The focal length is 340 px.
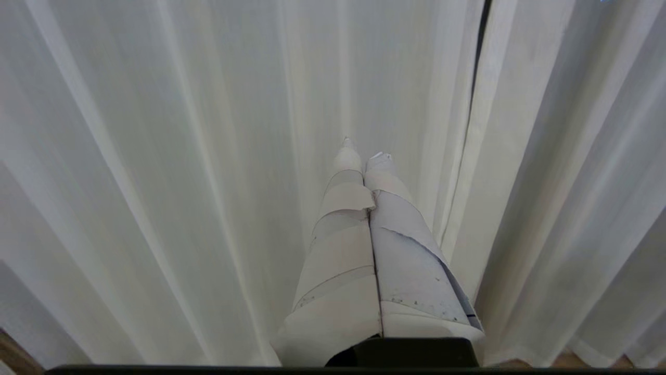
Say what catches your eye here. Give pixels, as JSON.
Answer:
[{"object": "curtains", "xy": [182, 155]}]

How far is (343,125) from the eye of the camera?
562mm
